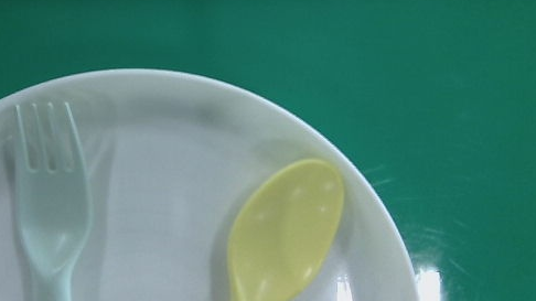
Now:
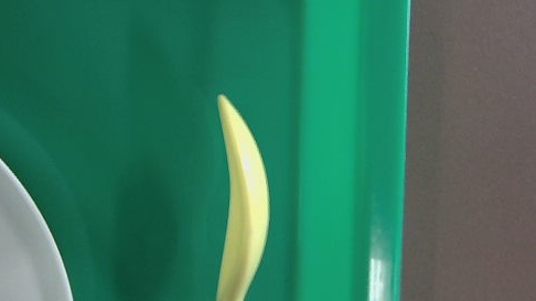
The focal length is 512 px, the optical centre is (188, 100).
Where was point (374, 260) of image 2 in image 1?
out of view
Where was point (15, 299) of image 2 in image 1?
out of view
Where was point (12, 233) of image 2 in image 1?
[334, 238]
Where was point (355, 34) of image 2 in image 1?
out of view
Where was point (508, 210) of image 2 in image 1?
out of view
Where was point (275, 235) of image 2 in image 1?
out of view
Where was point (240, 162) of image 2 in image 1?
out of view
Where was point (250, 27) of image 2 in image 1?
out of view
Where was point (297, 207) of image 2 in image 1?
out of view
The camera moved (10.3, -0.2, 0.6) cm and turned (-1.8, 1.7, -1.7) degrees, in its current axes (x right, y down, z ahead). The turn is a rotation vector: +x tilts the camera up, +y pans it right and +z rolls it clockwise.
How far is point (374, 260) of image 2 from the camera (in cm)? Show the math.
Same point in image 1: out of view, so can't triangulate
Depth ~ 15.8 cm
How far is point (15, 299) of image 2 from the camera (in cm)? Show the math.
Same point in image 1: out of view, so can't triangulate
Depth ~ 17.6 cm
